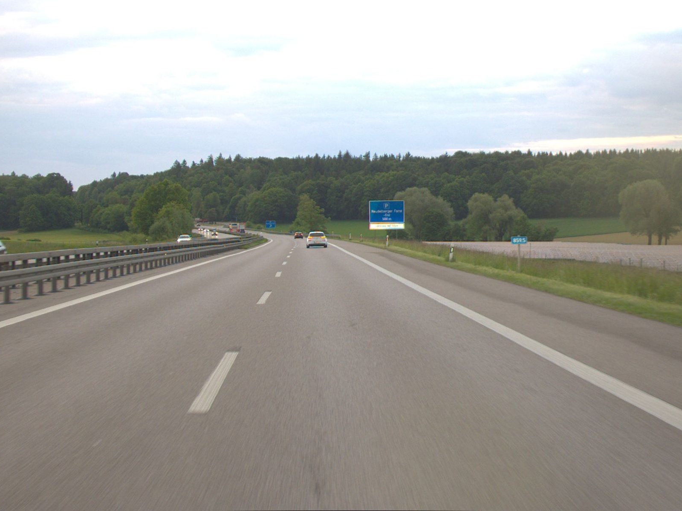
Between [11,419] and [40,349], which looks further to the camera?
[40,349]

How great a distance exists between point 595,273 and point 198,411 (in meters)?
30.4

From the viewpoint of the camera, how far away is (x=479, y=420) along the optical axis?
473 inches

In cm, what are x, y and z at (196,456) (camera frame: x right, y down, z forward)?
(-100, 138, 1008)

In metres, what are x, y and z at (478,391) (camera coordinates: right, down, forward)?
(1.34, 1.32, 14.23)

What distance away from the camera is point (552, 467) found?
9.66 metres

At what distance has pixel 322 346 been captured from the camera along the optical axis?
1961cm

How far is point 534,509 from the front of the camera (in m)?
8.16

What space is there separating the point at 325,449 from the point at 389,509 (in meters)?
2.29

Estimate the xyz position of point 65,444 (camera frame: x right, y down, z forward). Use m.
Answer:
(-2.01, 1.37, 10.65)

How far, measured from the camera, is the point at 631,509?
8.16m

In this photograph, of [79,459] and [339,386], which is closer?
[79,459]

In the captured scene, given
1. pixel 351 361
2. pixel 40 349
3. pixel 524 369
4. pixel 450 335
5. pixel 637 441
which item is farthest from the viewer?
pixel 450 335

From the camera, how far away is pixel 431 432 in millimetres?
11451

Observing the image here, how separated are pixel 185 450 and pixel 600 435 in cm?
318

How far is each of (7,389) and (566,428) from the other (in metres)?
5.74

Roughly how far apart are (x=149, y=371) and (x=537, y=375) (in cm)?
429

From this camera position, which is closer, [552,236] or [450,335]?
[450,335]

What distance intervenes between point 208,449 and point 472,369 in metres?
6.62

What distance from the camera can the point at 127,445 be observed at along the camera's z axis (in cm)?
1066

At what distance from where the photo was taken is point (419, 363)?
17179 millimetres

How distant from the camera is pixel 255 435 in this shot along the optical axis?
1117cm

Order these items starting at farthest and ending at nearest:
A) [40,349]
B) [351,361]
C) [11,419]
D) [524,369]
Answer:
[40,349] > [351,361] > [524,369] > [11,419]
